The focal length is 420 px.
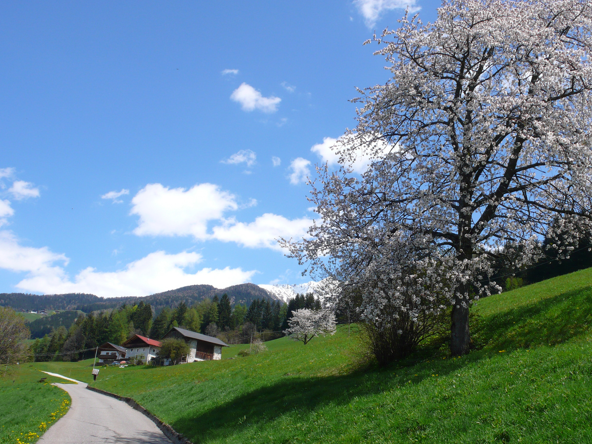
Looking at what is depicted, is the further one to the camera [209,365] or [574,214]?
[209,365]

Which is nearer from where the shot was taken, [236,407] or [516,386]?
[516,386]

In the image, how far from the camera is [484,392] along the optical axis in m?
8.44

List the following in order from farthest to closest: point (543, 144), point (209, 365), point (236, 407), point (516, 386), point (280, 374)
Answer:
1. point (209, 365)
2. point (280, 374)
3. point (236, 407)
4. point (543, 144)
5. point (516, 386)

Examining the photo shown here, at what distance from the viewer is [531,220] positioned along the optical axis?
13.2m

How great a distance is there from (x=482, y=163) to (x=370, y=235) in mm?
4064

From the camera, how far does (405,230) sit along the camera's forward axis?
12.9 m

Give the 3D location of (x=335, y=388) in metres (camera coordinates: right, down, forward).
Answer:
(1.39, 5.64, 14.01)

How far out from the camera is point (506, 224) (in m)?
13.0

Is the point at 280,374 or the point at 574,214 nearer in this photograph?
the point at 574,214

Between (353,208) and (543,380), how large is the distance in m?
7.58

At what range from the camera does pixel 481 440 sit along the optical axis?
21.3ft

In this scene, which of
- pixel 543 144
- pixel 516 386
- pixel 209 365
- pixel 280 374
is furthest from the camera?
pixel 209 365

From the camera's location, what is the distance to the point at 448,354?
46.4 ft

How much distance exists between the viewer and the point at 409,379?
11953 millimetres

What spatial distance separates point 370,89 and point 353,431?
457 inches

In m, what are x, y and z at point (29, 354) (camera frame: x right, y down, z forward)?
(-35.12, 17.61, 58.08)

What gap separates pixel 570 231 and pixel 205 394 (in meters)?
17.7

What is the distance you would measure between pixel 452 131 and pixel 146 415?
20364 mm

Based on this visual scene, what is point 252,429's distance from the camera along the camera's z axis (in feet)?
40.6

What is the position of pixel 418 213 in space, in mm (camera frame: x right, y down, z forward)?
(3786, -264, 12523)

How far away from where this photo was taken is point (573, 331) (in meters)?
11.8

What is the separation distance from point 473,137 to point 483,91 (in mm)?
1803
